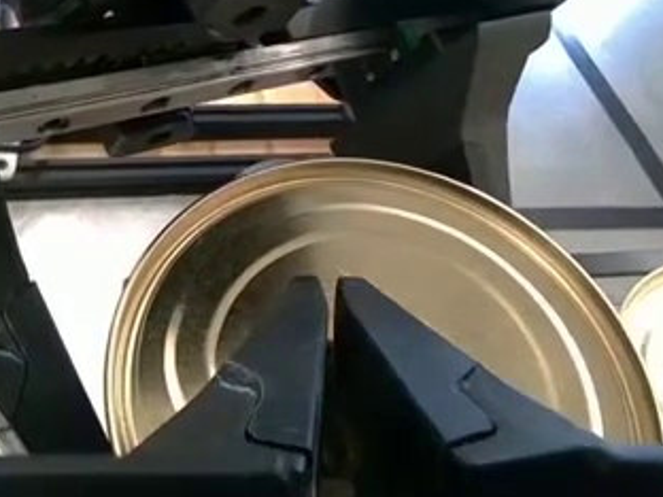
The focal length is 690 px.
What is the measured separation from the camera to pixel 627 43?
2.41 m

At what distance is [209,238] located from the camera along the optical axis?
122 millimetres

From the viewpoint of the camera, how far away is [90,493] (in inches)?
1.37

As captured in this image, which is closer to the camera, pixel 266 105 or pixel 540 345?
pixel 540 345

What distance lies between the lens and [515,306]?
129 millimetres

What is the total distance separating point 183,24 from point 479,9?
0.215 feet

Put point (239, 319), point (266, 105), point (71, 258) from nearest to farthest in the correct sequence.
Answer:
point (239, 319), point (71, 258), point (266, 105)

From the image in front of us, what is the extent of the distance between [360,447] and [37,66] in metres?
0.08

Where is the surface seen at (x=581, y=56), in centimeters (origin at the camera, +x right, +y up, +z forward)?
(82.6, 64.1, 233.1)

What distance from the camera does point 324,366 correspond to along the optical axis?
79 mm

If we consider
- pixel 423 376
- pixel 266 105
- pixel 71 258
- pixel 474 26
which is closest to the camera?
pixel 423 376

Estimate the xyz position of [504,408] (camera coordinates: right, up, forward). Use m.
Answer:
(0.016, -0.015, 0.069)

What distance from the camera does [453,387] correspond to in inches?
2.86

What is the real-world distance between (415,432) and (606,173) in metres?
2.03

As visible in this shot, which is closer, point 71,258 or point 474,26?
point 474,26

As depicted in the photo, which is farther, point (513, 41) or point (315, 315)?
point (513, 41)

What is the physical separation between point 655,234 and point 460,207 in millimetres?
1869

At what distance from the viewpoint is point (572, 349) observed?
12.6 centimetres

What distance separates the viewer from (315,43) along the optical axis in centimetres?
15.2

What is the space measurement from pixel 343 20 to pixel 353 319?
9.3cm

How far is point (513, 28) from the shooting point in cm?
15.3

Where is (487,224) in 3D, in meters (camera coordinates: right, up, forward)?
(0.028, 0.005, 0.130)

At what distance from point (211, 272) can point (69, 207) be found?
37.1cm
